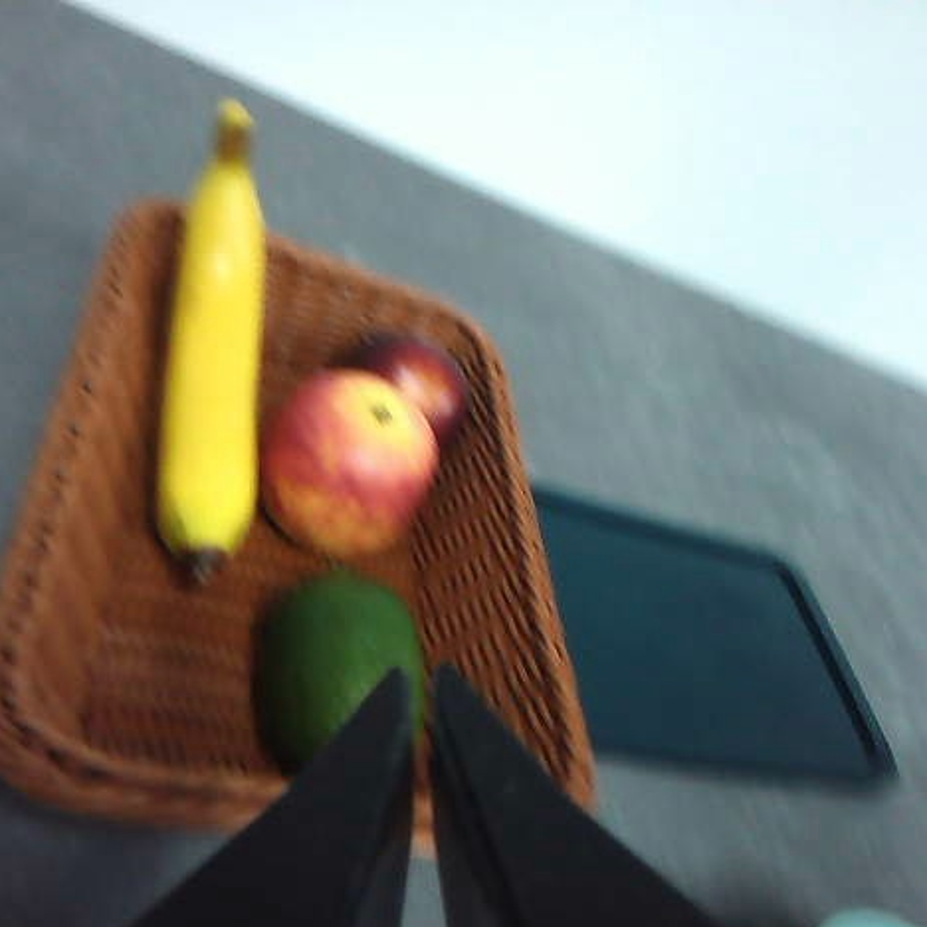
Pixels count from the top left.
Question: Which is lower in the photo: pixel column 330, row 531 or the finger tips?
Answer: the finger tips

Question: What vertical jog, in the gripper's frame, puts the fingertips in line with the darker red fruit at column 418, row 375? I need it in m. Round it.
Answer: down 0.03 m

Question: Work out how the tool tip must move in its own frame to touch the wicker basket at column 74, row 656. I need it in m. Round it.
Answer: left 0.11 m, then down 0.08 m, then forward 0.15 m

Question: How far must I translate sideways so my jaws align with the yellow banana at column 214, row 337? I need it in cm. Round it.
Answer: left 9 cm

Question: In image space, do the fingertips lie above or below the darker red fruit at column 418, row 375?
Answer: below

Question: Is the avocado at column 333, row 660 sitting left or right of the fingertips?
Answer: left

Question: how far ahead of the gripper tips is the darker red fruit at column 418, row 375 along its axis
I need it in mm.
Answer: around 284 mm

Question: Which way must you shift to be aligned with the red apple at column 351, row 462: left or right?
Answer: left

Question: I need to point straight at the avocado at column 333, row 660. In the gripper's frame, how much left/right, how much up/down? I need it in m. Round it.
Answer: left 0.03 m, then down 0.09 m

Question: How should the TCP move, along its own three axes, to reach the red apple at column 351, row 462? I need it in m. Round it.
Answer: left 0.03 m, then down 0.05 m, then forward 0.22 m

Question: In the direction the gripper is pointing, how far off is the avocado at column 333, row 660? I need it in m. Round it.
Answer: around 0.15 m

